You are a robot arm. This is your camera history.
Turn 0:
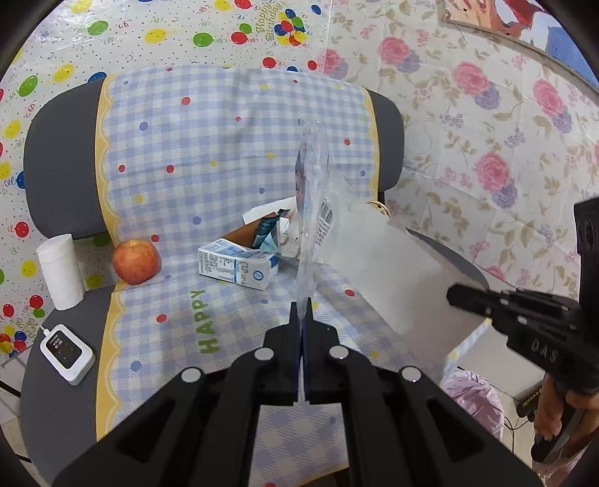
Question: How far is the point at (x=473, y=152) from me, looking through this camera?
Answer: I'd say 17.9 in.

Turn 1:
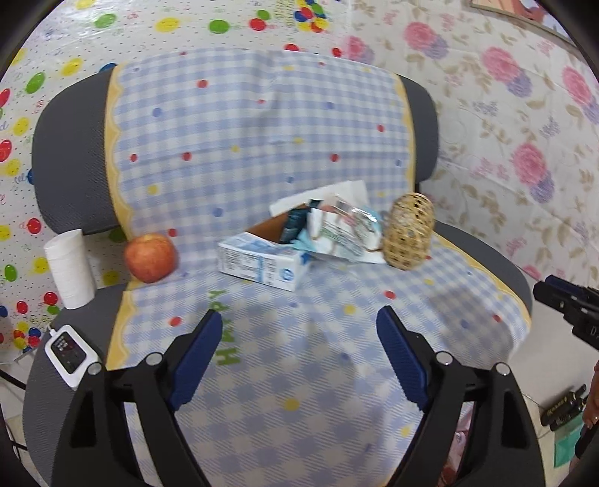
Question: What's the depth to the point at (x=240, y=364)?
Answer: About 7.5 in.

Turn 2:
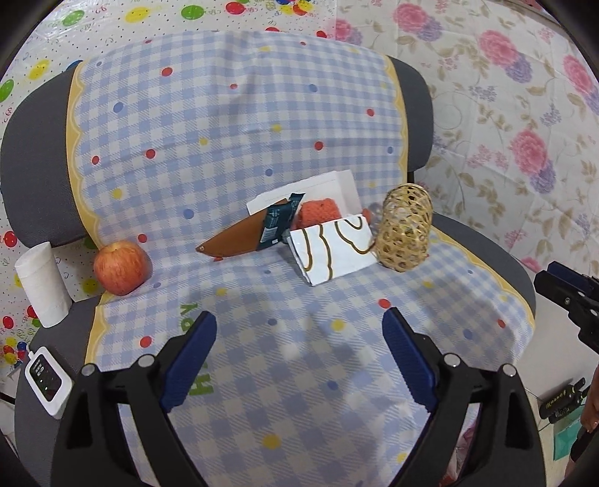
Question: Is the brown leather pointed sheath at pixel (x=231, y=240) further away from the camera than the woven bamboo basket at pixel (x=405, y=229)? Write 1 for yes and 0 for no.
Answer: 1

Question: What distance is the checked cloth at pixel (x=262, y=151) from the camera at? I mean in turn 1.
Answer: Estimated at 12.9 in.

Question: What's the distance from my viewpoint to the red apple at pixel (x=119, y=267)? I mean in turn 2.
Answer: About 8.9 in from the camera.

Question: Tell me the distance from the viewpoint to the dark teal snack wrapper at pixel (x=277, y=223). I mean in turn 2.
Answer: 11.9 in or so.

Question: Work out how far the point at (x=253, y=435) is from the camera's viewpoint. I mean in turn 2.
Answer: About 5.0 in.

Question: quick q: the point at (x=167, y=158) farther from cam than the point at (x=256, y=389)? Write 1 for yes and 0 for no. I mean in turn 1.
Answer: 1

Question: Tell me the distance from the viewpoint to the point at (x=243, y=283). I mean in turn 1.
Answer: That's 11.2 in.

